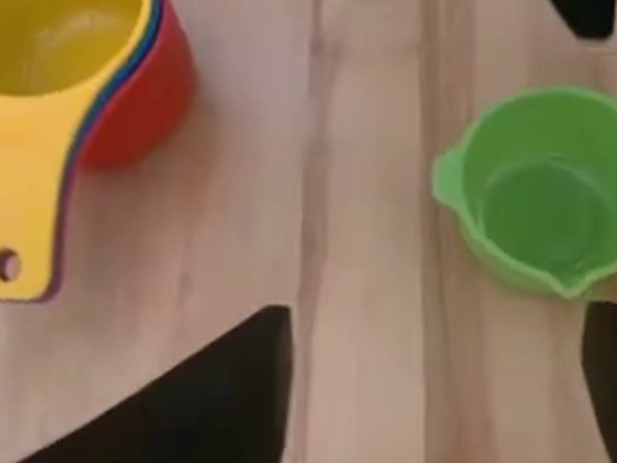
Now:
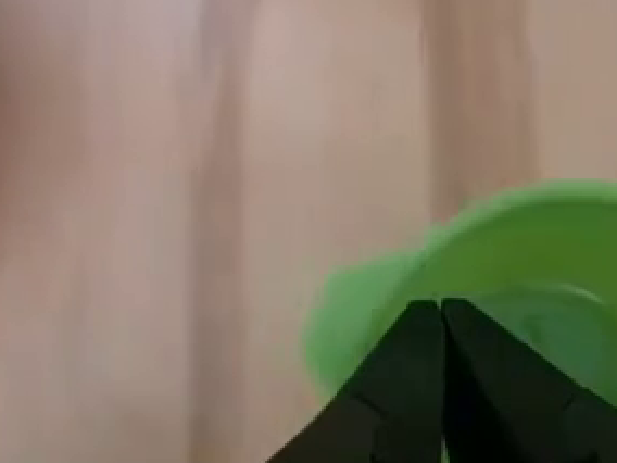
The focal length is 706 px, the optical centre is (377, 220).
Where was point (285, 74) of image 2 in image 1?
[350, 104]
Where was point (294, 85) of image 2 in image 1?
[354, 109]
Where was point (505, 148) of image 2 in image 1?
[461, 139]
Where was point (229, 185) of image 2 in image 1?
[321, 156]
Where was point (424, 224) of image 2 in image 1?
[418, 175]
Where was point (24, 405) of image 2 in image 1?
[222, 256]
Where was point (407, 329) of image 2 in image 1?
on the gripper
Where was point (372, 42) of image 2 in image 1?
[394, 88]
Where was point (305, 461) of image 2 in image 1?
on the gripper
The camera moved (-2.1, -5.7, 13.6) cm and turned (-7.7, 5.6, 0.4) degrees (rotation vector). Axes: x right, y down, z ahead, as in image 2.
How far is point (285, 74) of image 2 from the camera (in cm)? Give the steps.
Same point in image 1: (350, 104)
Lens distortion: small
With the camera's turn undone = (350, 104) rotated by (7.7, -5.6, -0.4) degrees = (277, 3)
Shift in y = 3 - 74 = -71 px
Pixels from centre = 3 - 220 = -217 px
Depth = (focal length * move down - pixels from centre * move ahead) / shift = (706 * (-5.7) - (-217) * 13.6) / (-71) = (-4024.2 - (-2951.2)) / (-71) = -1073 / (-71) = 15.1 cm
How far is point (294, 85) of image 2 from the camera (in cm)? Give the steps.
Same point in image 1: (354, 109)
Lens distortion: small
With the camera's turn undone = (354, 109) rotated by (7.7, -5.6, -0.4) degrees = (281, 8)
Shift in y = 8 - 85 = -77 px
Pixels from centre = 8 - 220 = -212 px
Depth = (focal length * move down - pixels from centre * move ahead) / shift = (706 * (-5.7) - (-212) * 13.6) / (-77) = (-4024.2 - (-2883.2)) / (-77) = -1141 / (-77) = 14.8 cm
